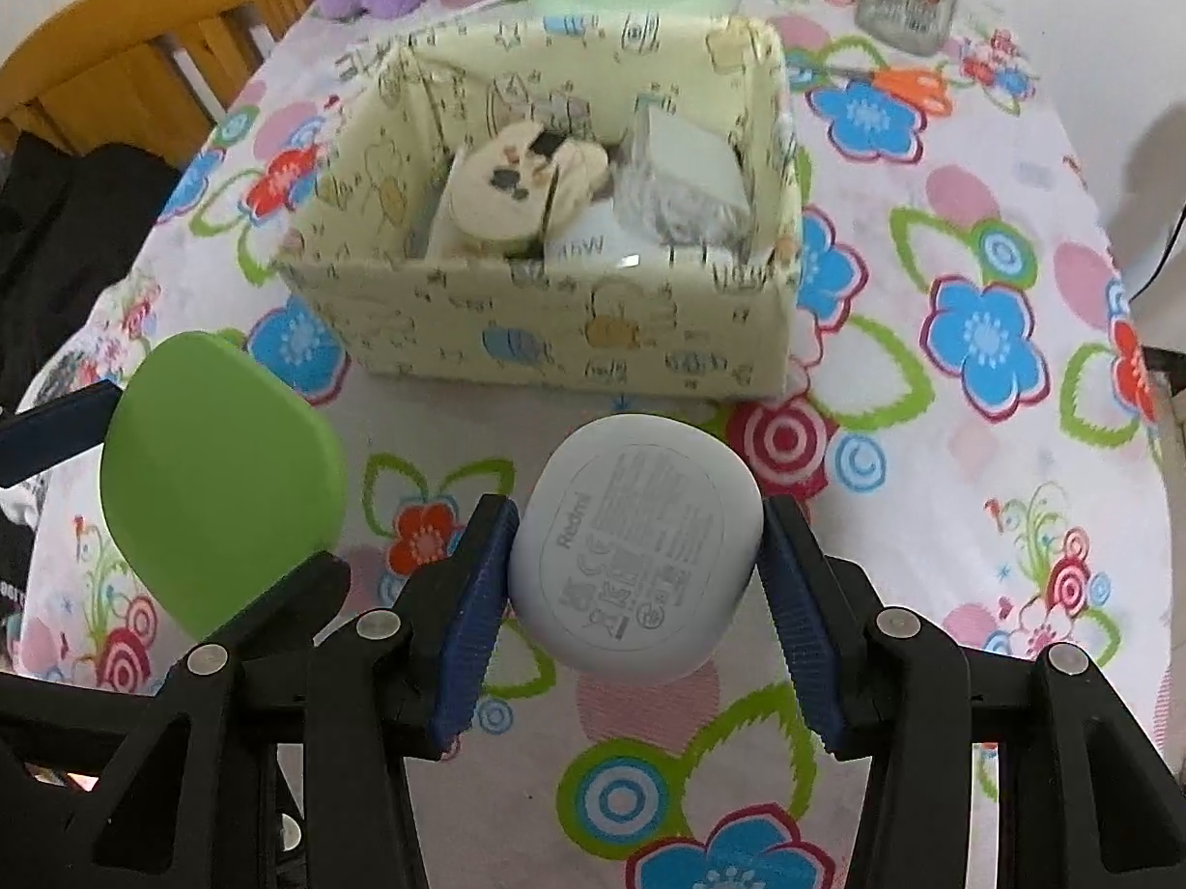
Measured from the camera, the farther of the open yellow patterned storage box at pixel (546,318) and the small white rounded Redmi case at pixel (637,549) is the open yellow patterned storage box.
The real width of the small white rounded Redmi case at pixel (637,549) is roughly 44 millimetres.
